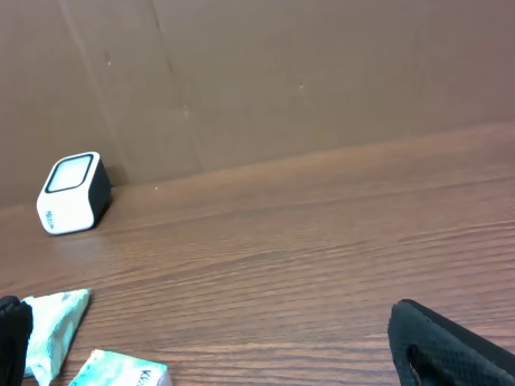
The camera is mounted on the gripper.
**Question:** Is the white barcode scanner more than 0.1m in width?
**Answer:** Yep.

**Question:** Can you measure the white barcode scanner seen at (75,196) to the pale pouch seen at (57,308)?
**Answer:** 0.210m.

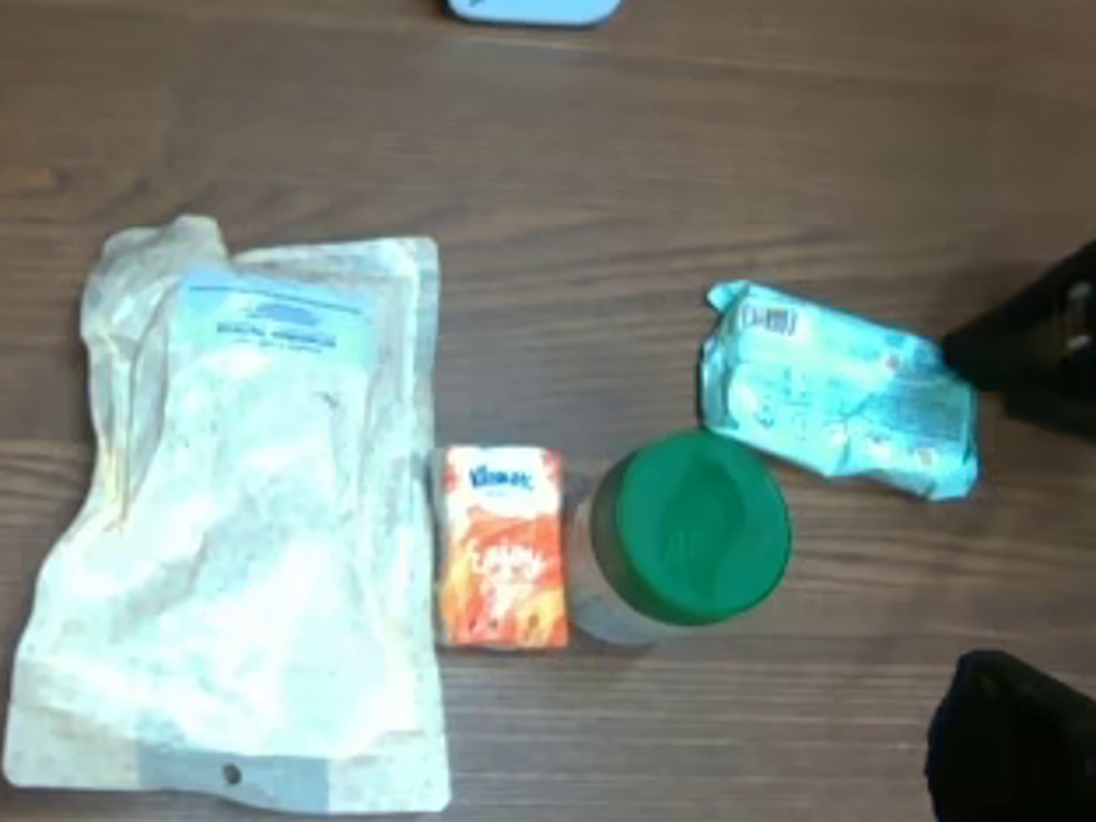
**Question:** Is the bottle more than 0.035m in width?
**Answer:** Yep.

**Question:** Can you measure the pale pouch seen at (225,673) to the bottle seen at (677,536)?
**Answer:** 0.166m.

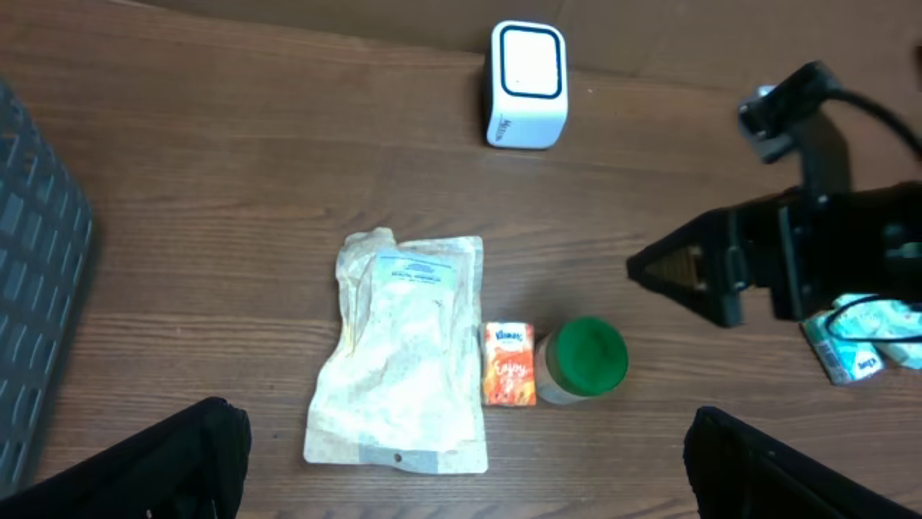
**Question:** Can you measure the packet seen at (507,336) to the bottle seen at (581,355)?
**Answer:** 0.075m.

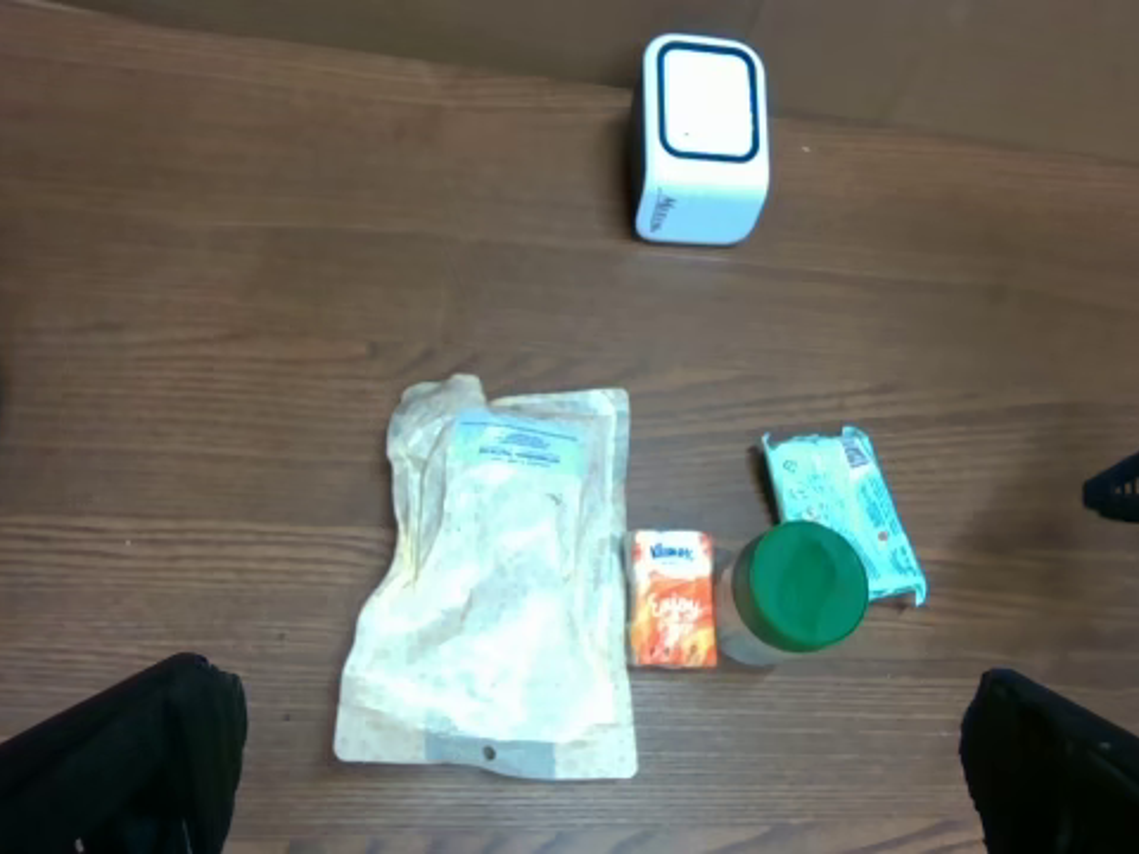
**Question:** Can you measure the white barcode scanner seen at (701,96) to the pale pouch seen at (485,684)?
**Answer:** 0.405m.

